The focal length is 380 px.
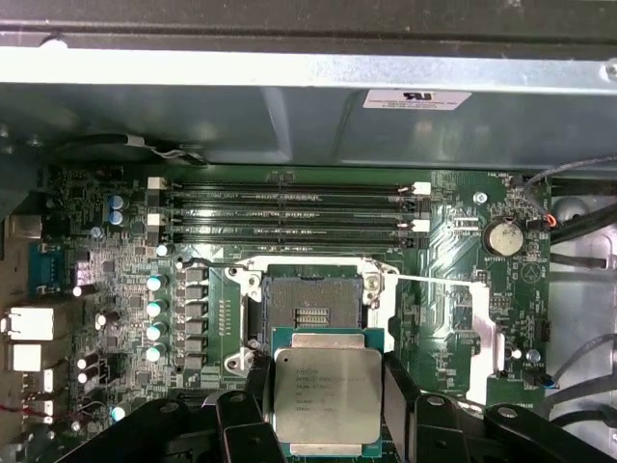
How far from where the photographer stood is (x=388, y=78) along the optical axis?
0.079m

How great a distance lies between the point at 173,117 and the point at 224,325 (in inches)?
5.04

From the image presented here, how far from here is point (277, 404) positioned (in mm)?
147

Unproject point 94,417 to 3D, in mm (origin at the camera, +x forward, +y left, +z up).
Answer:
(230, 129, -109)

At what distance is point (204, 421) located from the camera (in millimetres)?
104

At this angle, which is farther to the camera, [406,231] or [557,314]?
[557,314]

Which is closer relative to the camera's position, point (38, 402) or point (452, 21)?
point (452, 21)

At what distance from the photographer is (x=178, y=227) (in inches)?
8.92

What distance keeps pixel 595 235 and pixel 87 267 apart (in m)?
0.324

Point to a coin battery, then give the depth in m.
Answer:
[501,237], 0.224 m

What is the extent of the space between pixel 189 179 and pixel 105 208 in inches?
2.15

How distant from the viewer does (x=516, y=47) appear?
79 mm

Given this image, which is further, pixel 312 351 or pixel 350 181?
pixel 350 181

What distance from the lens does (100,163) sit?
228 millimetres

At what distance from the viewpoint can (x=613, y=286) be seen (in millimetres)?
244

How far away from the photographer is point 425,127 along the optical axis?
149 mm

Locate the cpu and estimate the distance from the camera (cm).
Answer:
(325, 392), 14.7 cm

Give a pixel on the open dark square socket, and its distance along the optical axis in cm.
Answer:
(311,310), 22.7 cm

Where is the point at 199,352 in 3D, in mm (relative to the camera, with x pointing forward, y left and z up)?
(230, 65, -69)

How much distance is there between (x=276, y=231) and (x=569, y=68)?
16.9 cm
